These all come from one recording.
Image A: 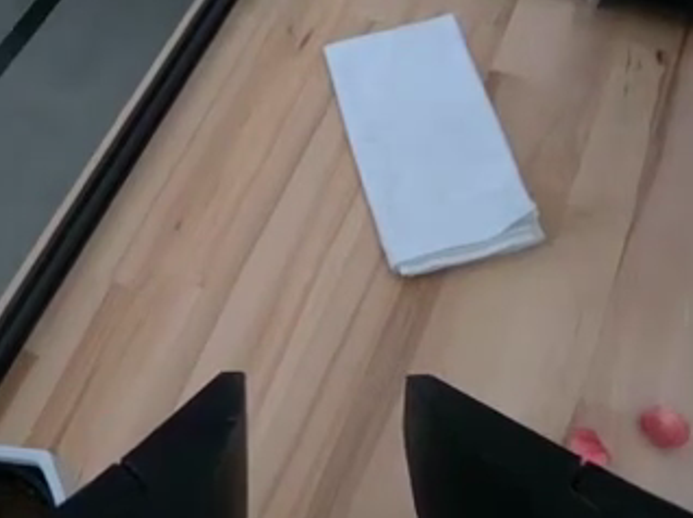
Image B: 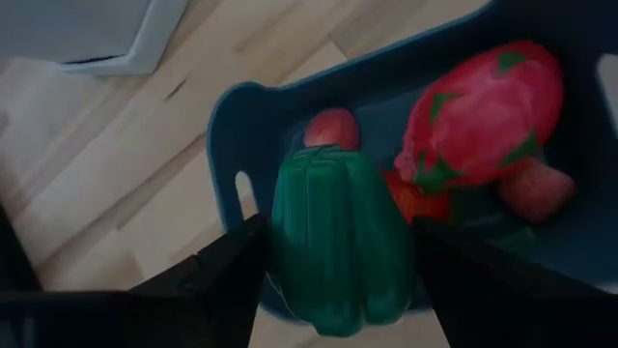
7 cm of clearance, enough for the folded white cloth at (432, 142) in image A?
Nope.

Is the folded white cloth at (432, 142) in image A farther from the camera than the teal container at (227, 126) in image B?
Yep.

